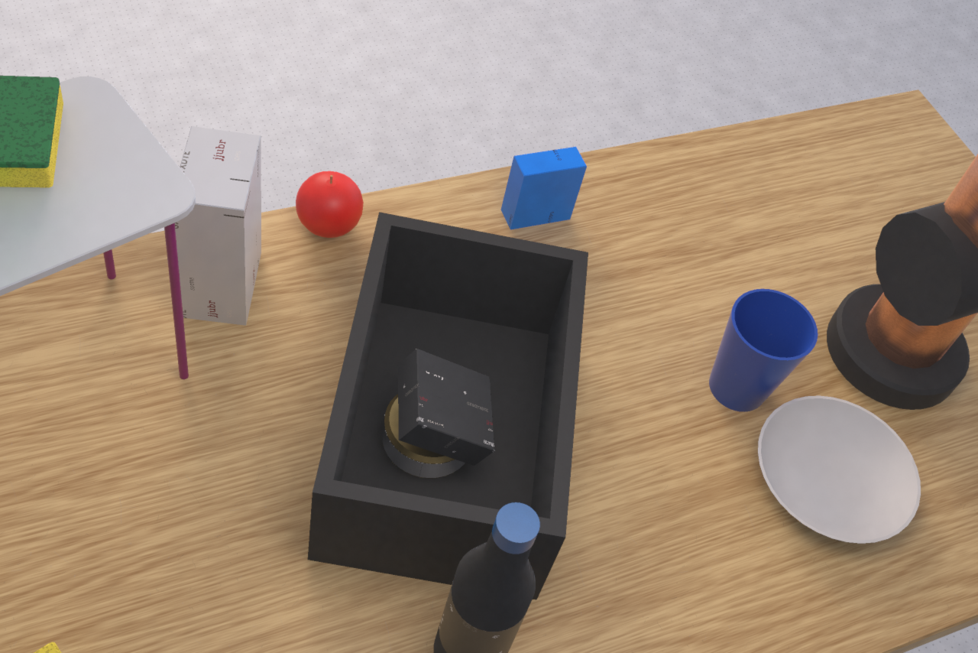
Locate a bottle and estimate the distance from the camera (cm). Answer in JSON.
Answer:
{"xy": [491, 587], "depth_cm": 80.8}

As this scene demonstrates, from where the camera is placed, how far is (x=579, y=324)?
1022 mm

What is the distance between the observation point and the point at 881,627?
1.023 m

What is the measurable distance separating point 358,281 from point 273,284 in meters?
0.085

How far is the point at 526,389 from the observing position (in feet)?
3.656

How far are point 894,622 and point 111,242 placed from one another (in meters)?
0.746

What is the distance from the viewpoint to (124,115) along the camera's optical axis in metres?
0.923

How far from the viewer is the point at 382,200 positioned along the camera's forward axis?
1237mm

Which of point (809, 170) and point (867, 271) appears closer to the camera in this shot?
point (867, 271)

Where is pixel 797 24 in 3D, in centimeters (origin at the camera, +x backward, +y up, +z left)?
(-310.1, 82.0, -83.7)

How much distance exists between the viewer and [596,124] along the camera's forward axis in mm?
2732

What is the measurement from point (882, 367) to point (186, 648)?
72.0cm

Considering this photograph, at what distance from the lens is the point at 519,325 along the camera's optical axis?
1.153 meters

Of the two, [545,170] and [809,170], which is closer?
[545,170]

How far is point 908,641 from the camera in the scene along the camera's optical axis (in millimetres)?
1019

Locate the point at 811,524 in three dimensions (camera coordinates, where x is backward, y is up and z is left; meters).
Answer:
(-1.057, -0.183, -0.299)

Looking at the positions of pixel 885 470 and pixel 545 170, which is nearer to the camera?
pixel 885 470

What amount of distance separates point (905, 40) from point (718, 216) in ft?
6.998
